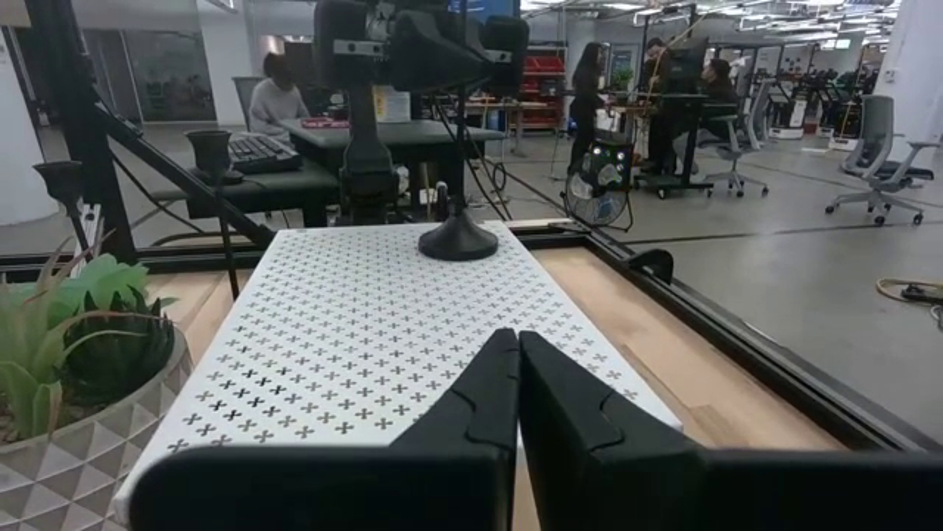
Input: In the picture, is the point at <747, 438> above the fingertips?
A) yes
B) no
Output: B
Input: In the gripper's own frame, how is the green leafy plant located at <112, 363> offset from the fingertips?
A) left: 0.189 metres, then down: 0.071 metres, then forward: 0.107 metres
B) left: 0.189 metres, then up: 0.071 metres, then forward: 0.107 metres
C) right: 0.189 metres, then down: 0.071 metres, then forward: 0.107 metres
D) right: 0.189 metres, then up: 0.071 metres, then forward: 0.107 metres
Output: A
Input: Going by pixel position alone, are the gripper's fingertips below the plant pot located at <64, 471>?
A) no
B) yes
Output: A
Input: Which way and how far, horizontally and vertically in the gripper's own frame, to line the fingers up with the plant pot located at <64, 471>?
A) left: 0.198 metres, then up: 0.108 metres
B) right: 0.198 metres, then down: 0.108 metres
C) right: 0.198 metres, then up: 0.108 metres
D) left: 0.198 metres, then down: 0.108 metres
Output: D
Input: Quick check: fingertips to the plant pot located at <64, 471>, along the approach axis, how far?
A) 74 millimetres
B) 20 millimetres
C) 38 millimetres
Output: A
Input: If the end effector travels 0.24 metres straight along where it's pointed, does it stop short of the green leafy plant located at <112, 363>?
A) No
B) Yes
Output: A
